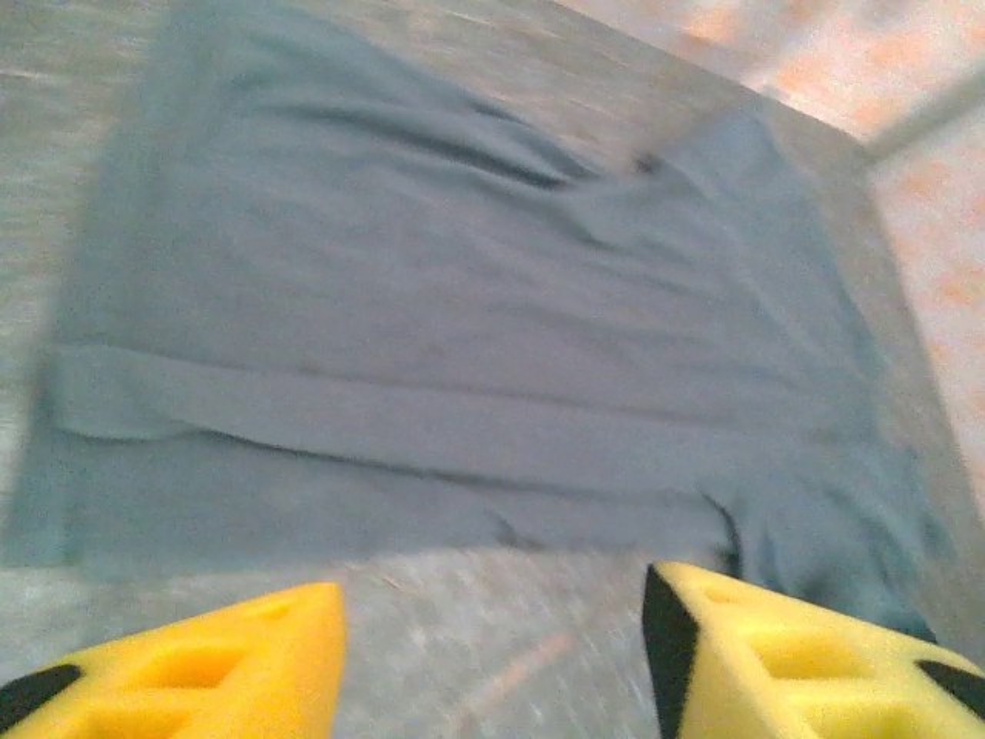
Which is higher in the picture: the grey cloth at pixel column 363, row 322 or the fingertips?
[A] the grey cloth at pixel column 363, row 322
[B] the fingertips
[A]
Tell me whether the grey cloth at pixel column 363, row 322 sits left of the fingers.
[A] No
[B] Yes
[B]
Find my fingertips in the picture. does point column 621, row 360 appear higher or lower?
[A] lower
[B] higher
[B]
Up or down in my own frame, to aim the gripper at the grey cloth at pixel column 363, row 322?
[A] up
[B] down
[B]
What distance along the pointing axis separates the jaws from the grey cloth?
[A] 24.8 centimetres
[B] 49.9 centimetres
[A]
